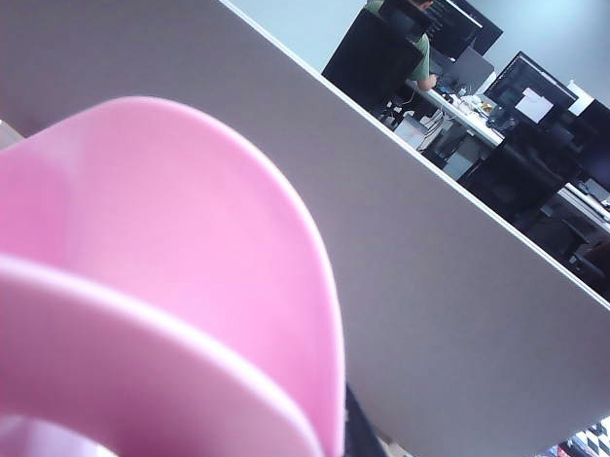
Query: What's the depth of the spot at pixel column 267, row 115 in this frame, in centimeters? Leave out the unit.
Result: 49
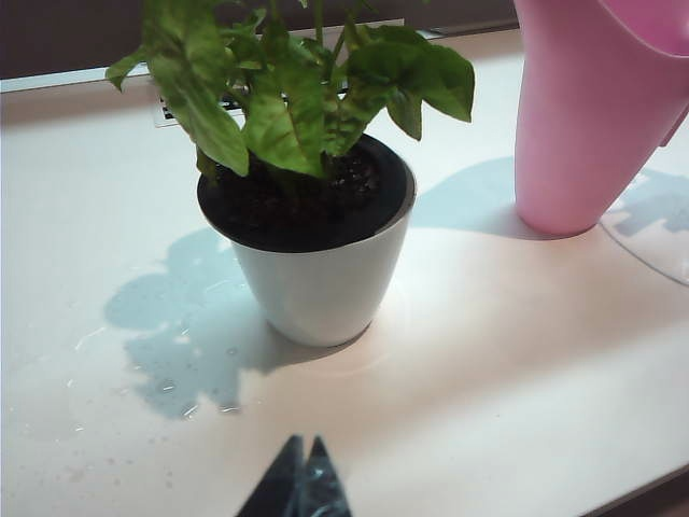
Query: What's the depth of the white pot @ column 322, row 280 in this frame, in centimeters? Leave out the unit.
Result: 30
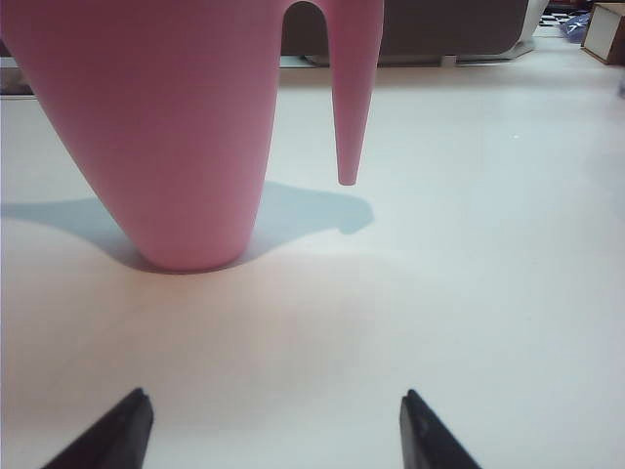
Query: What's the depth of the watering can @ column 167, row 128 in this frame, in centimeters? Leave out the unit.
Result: 22
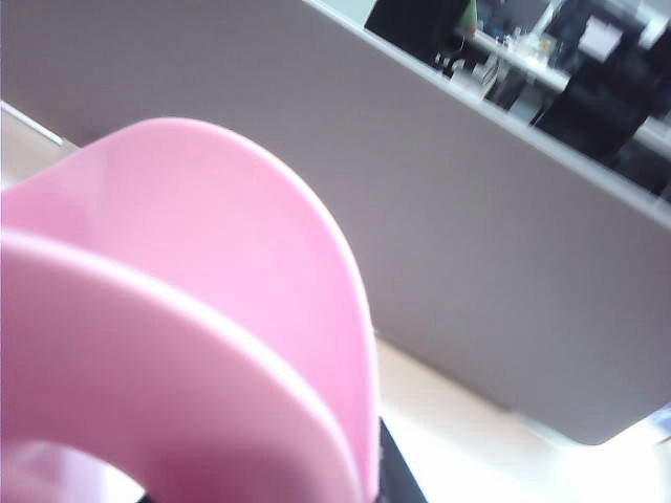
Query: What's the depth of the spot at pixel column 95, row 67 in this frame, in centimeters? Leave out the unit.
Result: 58
